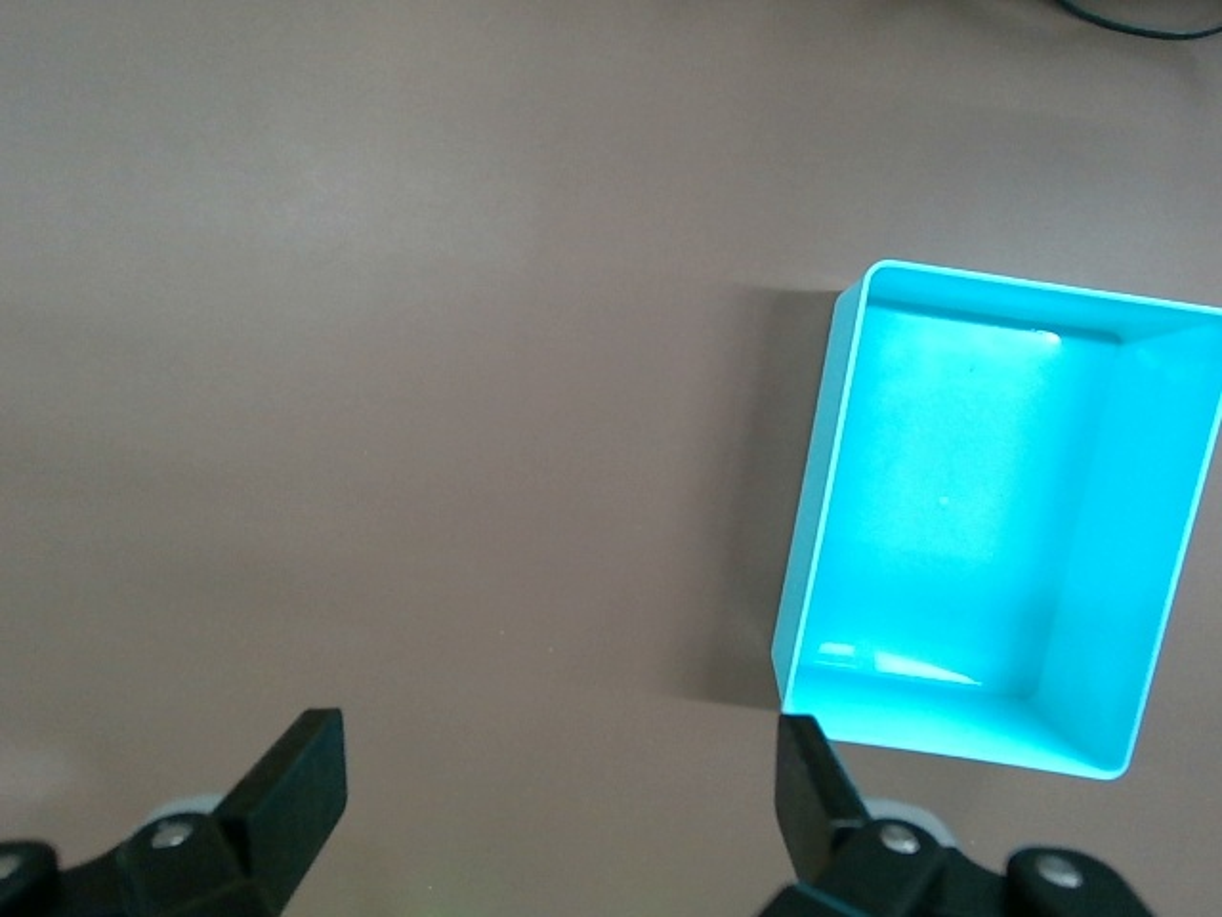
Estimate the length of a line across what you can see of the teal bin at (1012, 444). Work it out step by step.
Actual size ≈ 32.2 cm
Edge pixels: (954, 755), (1041, 283)
Size in the image = √((1041 - 954)² + (755 - 283)²) = 480 px
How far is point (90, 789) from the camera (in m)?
0.64
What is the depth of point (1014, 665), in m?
0.60
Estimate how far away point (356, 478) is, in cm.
59.3
